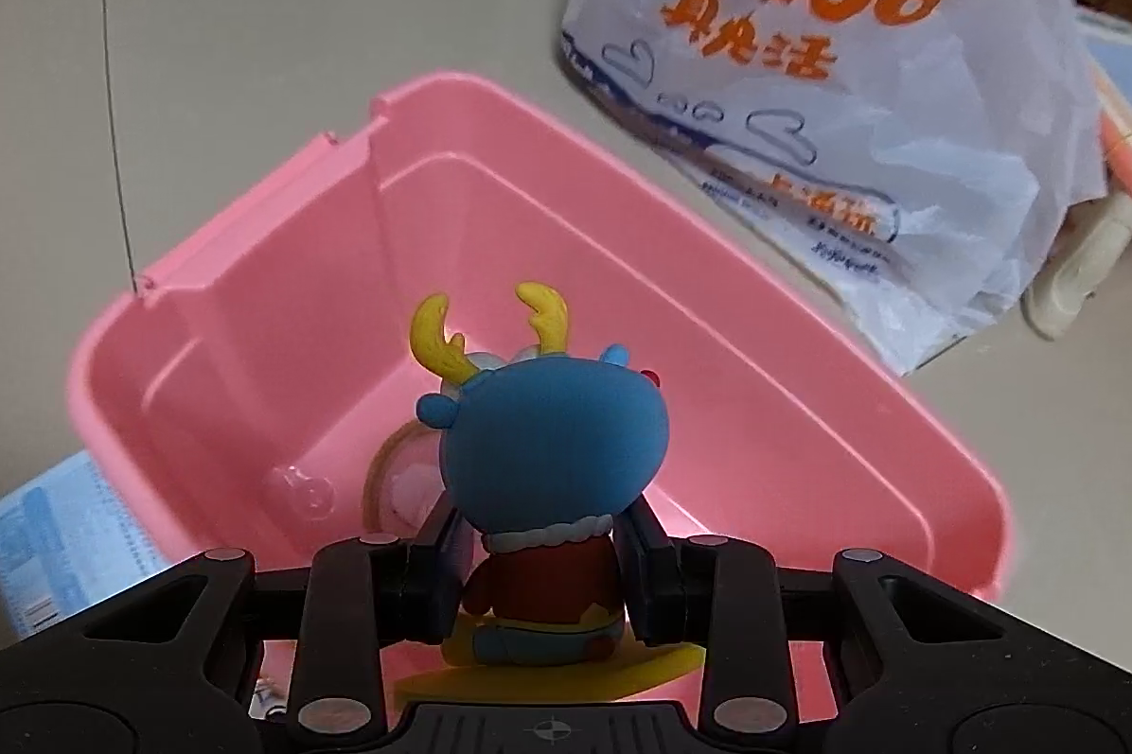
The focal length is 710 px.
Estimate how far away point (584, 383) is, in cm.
11.4
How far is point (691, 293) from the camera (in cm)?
24.7
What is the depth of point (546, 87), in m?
0.470
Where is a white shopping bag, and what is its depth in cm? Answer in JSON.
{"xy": [848, 28], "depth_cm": 31.1}
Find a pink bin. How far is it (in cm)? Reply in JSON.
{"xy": [238, 400], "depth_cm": 25.5}
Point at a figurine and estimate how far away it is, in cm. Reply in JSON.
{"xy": [554, 439], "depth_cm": 11.1}
